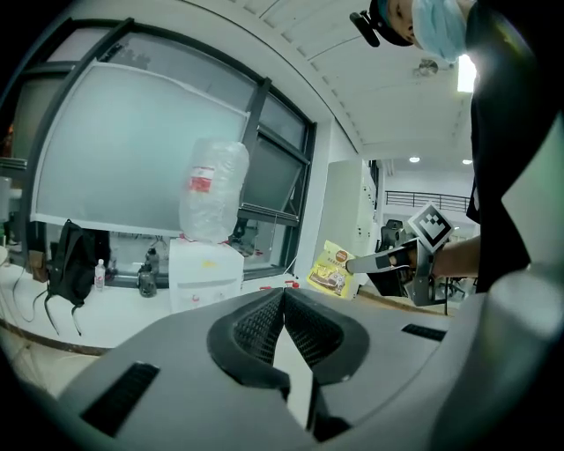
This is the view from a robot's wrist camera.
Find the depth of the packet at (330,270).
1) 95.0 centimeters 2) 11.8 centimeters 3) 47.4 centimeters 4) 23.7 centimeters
4
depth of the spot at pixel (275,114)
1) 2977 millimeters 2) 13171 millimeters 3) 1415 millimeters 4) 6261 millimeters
3
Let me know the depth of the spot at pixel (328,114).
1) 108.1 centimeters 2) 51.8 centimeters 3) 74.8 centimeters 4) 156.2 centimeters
4
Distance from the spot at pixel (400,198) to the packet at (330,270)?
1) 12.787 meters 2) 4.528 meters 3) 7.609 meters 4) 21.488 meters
3
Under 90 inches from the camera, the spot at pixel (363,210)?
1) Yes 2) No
1
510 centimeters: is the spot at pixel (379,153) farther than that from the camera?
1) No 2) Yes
1
